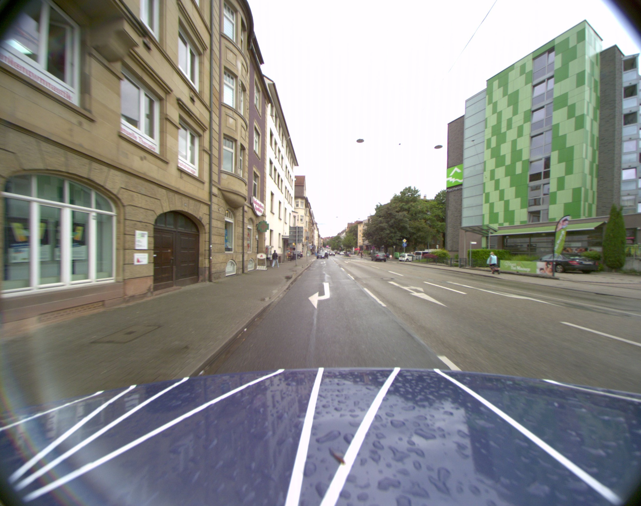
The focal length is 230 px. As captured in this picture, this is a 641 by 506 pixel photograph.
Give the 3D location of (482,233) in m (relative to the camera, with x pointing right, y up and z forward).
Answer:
(19.29, 2.59, 27.07)

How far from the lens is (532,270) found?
50.1 ft

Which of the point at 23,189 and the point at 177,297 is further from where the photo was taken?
the point at 177,297

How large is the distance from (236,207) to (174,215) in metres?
4.25

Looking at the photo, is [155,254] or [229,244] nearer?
[155,254]

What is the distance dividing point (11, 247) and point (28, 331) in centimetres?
157

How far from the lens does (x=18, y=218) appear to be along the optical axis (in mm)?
4216

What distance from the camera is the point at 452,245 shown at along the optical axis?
110ft

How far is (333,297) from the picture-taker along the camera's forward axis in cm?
816

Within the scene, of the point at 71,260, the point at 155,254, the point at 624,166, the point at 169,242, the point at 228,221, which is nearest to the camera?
the point at 71,260

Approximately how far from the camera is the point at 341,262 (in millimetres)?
33212

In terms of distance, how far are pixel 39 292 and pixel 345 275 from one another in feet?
41.4

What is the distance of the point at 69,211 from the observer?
16.6 ft

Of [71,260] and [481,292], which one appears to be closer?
[71,260]

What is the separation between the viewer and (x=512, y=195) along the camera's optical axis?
24956 millimetres

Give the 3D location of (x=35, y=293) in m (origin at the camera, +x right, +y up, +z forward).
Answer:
(-5.39, -0.71, 4.23)

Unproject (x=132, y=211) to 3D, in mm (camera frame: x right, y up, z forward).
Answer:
(-5062, 1164, 6021)

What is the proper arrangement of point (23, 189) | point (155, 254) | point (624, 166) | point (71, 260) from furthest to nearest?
point (624, 166) > point (155, 254) > point (71, 260) > point (23, 189)

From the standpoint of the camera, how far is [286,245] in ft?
97.1

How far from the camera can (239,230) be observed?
13.3 meters

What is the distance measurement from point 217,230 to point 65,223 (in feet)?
20.0

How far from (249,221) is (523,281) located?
59.1ft

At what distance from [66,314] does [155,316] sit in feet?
4.81
